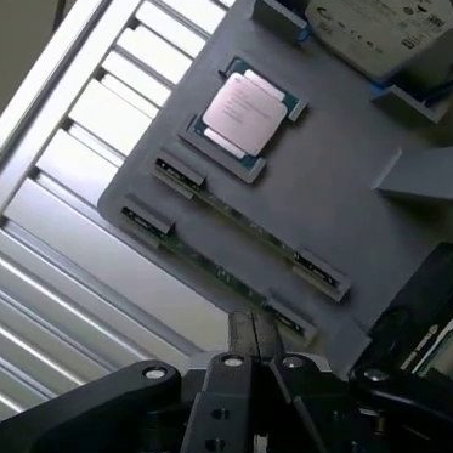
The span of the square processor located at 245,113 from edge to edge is 4 centimeters.
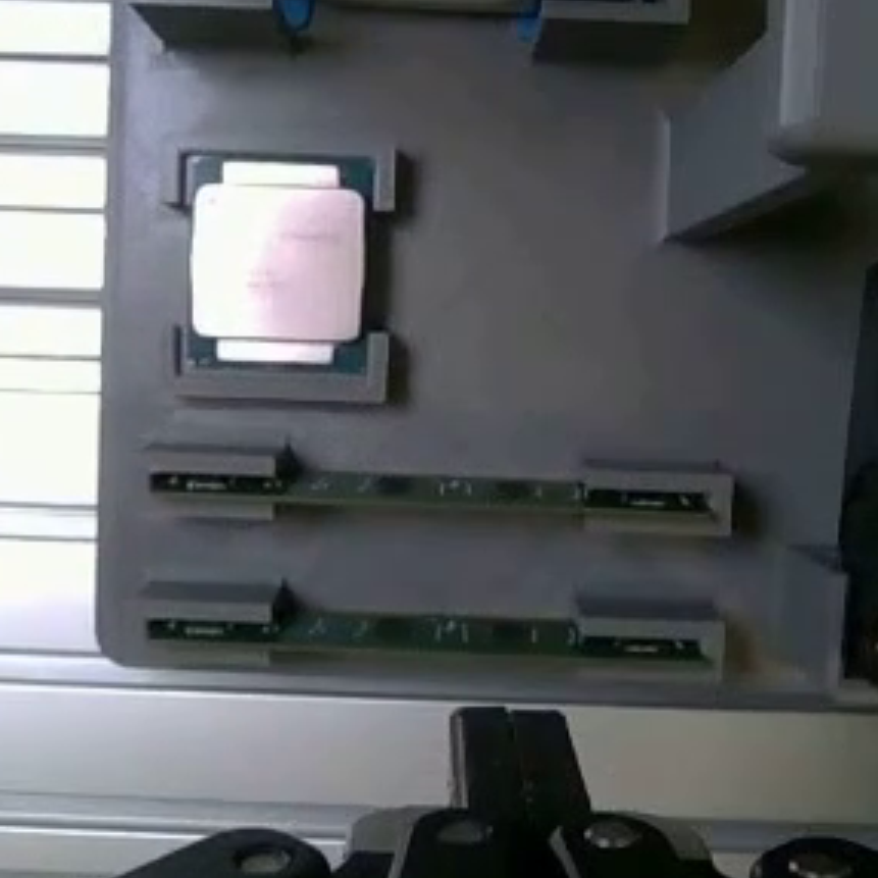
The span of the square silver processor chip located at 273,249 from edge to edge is 4 centimeters.
